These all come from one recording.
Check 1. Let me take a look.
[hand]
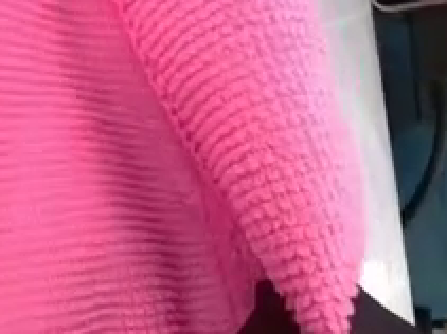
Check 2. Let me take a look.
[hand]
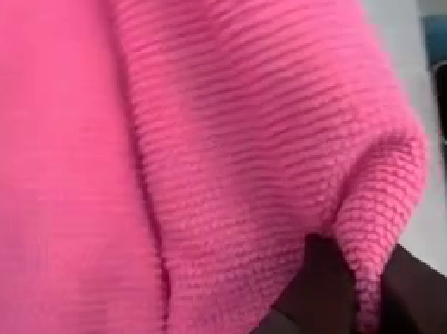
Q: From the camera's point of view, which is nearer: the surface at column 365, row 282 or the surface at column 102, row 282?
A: the surface at column 365, row 282
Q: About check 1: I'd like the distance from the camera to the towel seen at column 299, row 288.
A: approx. 8.9 centimeters
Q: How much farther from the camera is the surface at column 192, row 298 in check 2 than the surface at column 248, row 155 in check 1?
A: 2.9 centimeters
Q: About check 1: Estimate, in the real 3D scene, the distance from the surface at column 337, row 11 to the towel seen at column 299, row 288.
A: approx. 13.6 centimeters
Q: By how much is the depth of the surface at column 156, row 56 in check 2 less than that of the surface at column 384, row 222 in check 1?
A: 9.7 centimeters
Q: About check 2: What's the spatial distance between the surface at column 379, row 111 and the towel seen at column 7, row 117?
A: approx. 6.9 centimeters
